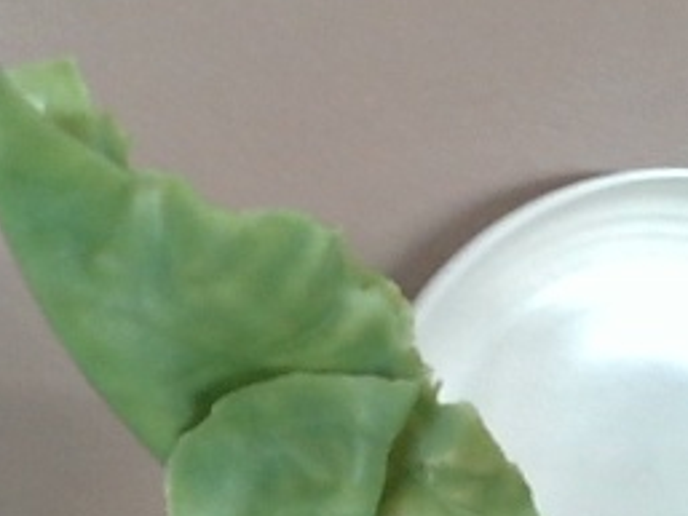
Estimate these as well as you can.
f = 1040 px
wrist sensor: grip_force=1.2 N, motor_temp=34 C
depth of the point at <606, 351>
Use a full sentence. The z-distance from the camera to the point at <606, 351> is 329 mm.
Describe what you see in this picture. A wrinkled, leafy green item that looks like lettuce or cabbage is in front of a round white dish on a plain brownish-grey surface.
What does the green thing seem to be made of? Leafy plant material, or an imitation of it
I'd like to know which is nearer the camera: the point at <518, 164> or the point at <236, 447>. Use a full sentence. Weighing the point at <518, 164> against the point at <236, 447> for camera distance, the nearer is the point at <236, 447>.
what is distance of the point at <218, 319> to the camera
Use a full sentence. The point at <218, 319> has a depth from the camera of 126 mm.
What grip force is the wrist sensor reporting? 1.2 N
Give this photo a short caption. Leafy greens beside a white dish
